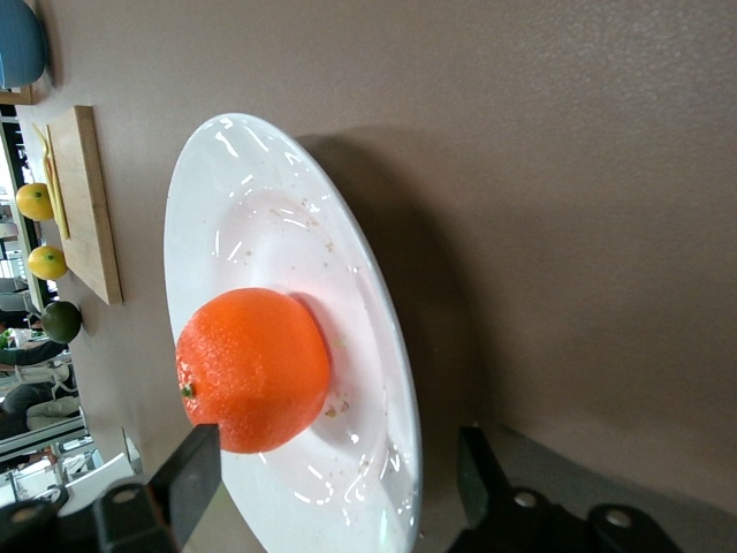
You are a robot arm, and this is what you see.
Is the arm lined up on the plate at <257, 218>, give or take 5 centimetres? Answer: No
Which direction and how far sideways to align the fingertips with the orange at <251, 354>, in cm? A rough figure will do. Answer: Left: 4 centimetres
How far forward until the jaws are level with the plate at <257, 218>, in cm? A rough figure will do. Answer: 8 centimetres
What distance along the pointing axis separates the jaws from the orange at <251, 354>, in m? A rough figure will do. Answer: 0.02 metres
